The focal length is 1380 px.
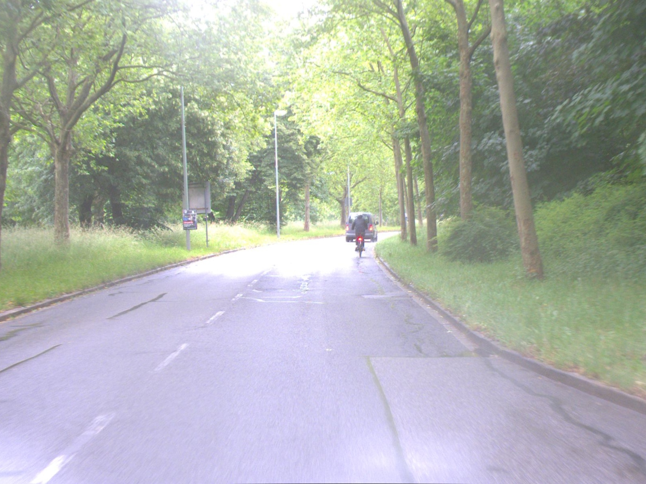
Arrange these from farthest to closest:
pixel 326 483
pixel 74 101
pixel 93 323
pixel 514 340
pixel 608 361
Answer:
pixel 74 101 → pixel 93 323 → pixel 514 340 → pixel 608 361 → pixel 326 483

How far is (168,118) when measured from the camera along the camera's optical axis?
210 ft

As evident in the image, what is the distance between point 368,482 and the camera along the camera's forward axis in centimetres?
821

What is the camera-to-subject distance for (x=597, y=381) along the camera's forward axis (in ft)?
39.2

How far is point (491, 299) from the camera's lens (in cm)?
2111

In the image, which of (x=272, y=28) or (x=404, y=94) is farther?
(x=404, y=94)

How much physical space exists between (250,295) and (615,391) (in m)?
17.3

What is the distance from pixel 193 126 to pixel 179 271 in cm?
2132

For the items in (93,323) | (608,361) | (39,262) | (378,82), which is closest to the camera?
(608,361)

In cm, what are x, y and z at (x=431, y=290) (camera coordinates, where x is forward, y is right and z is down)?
(2738, 214, 96)

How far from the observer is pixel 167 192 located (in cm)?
6388

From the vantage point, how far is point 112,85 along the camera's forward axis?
52.6 m

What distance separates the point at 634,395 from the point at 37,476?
4.96 meters

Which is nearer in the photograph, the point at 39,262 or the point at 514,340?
the point at 514,340

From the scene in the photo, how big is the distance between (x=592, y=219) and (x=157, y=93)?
90.4ft

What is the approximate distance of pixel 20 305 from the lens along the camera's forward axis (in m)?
24.4

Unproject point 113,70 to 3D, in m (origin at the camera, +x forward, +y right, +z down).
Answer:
(47.45, -7.18, -5.84)

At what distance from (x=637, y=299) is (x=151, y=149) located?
46.7 m

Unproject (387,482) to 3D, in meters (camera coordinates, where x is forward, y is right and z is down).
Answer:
(8.32, 0.39, 1.44)

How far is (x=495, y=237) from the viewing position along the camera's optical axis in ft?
106

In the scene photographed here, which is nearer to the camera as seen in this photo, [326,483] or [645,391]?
[326,483]

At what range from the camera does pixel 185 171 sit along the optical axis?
64834 millimetres

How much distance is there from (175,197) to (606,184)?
3005 cm
